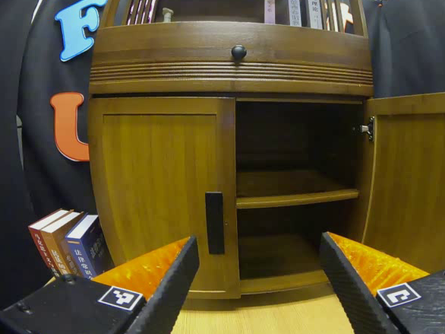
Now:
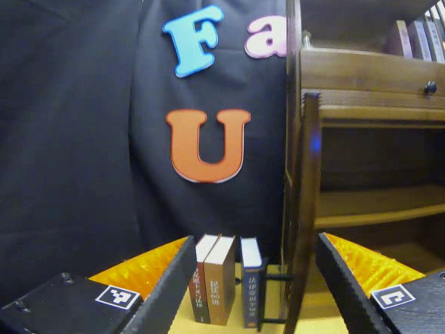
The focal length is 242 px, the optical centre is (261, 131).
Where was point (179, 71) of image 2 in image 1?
[63, 57]
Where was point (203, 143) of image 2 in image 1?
[80, 123]
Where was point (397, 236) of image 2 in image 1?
[272, 224]
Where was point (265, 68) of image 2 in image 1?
hidden
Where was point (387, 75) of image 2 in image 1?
[177, 44]
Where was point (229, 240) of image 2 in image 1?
[69, 214]
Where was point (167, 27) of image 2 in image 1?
[58, 16]
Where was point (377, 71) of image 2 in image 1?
[165, 42]
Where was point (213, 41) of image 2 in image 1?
[94, 25]
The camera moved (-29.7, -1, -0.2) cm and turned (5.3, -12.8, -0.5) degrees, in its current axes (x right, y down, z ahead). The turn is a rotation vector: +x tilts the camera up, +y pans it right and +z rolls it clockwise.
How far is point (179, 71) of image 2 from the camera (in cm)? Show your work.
Same point in image 1: (63, 57)
Lens distortion: too large to triangulate
Depth ≈ 85.4 cm
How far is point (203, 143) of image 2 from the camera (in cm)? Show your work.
Same point in image 1: (80, 123)
Lens distortion: too large to triangulate
Depth ≈ 84.9 cm
